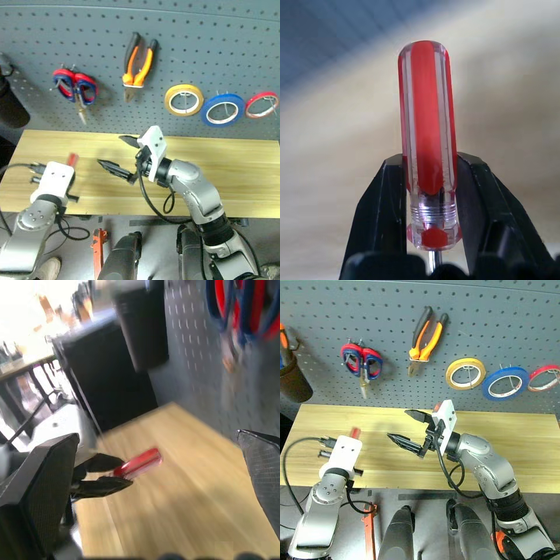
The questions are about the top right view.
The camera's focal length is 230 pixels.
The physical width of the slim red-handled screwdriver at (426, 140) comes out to 0.022 m.
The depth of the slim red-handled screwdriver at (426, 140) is 0.091 m.
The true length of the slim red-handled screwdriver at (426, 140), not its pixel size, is 0.085 m.
